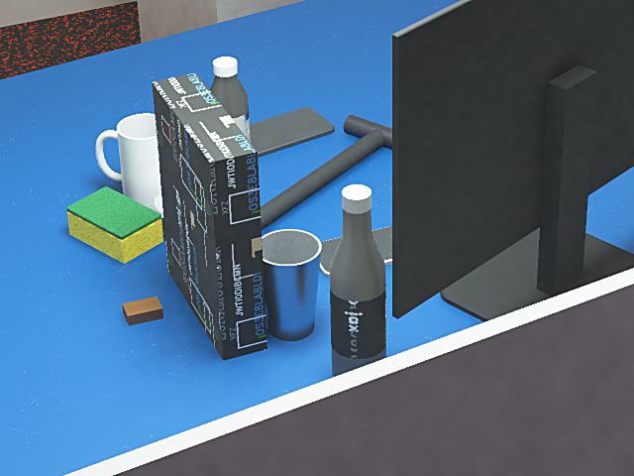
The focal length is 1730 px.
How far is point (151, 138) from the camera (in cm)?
213.3
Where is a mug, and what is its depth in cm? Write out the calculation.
Location: (135, 158)
Edges: (123, 119), (130, 197)
Size in the image = √((130 − 123)² + (197 − 119)²) = 78 px
Real size ≈ 9.8 cm
Distance = focal length × real size / size in the image = 1730 × 9.8 / 78 = 217.4 cm
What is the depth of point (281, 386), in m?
1.88
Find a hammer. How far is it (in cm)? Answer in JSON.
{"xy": [331, 169], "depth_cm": 222.3}
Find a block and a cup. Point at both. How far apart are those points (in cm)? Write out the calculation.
Block: pixel (143, 310), depth ≈ 198.3 cm
Cup: pixel (290, 282), depth ≈ 189.6 cm
Gap across the image ≈ 17.4 cm
Depth gap = 198.3 − 189.6 = 8.7 cm
Total distance = √(gap across the image² + depth gap²) = √(17.4² + 8.7²) = 19.5 cm
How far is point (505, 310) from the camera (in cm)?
197.3
